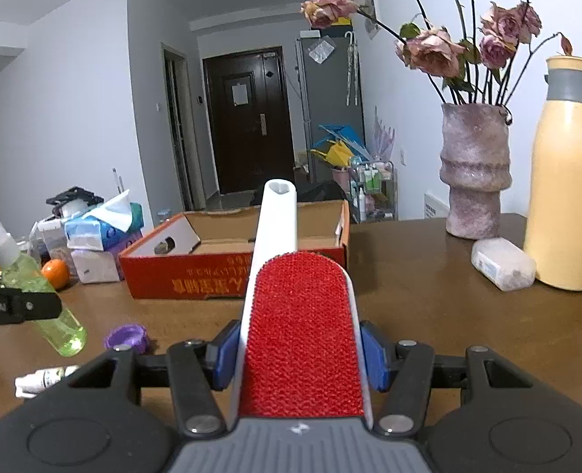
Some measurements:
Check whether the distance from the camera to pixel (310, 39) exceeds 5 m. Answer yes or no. no
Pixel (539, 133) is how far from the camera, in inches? Estimated at 13.2 in.
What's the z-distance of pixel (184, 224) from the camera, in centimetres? 63.1 cm.
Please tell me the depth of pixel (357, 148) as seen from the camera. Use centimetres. The depth is 236.0 cm.
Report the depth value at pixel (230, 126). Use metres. The depth is 4.615 m.
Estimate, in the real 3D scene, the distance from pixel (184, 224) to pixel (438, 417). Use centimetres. Approximately 55.8 cm.
